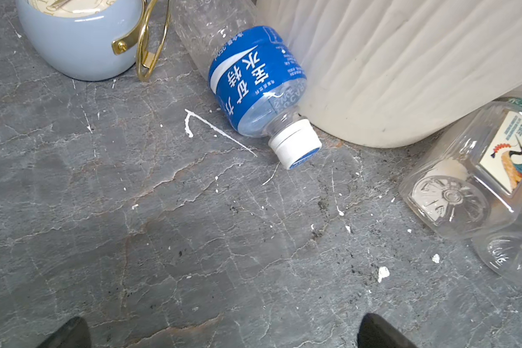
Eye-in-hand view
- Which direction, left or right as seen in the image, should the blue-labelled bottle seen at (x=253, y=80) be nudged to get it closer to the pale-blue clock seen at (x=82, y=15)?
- left
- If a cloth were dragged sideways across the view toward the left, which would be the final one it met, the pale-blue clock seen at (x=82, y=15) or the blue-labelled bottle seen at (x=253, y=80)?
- the pale-blue clock
